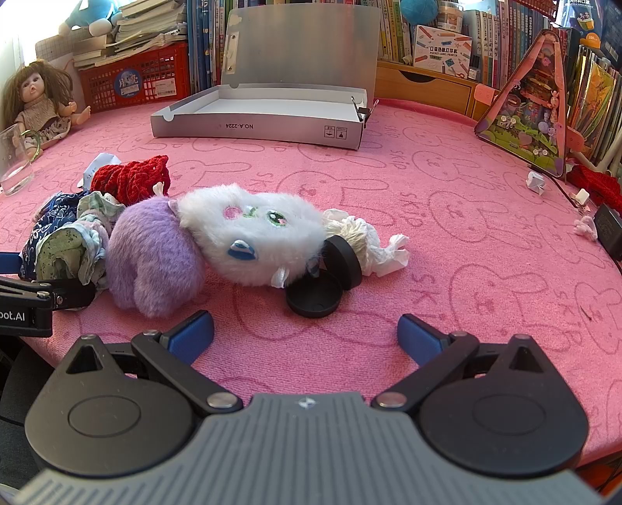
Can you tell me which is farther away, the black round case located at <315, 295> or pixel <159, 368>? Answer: Of the black round case located at <315, 295> and pixel <159, 368>, the camera is farther from the black round case located at <315, 295>.
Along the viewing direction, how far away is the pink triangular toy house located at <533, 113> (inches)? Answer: The pink triangular toy house located at <533, 113> has a depth from the camera of 13.4 inches.
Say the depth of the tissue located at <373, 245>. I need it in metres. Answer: Relative to the camera, the tissue located at <373, 245> sits at a depth of 0.178 metres.
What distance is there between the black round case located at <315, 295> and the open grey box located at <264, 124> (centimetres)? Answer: The actual distance between the black round case located at <315, 295> and the open grey box located at <264, 124> is close to 24.9 centimetres.
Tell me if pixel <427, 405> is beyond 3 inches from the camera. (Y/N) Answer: N
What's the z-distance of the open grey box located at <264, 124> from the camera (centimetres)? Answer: From the viewpoint of this photo, the open grey box located at <264, 124> is 33.0 centimetres away.
